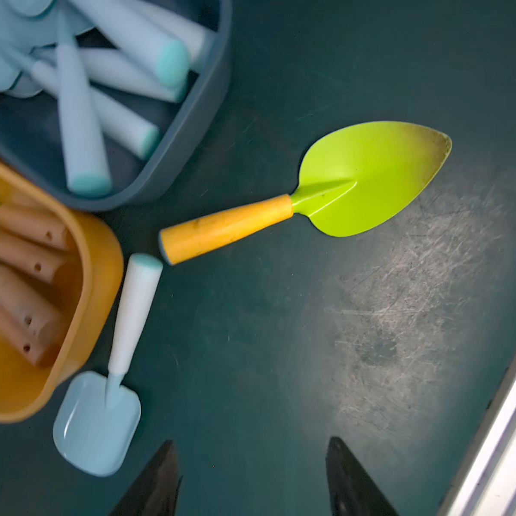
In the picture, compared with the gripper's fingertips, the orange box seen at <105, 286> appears higher.
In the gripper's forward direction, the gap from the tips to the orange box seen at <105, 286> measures 0.122 meters.
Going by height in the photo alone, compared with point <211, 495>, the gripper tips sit higher.
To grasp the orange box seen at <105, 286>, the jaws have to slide left.
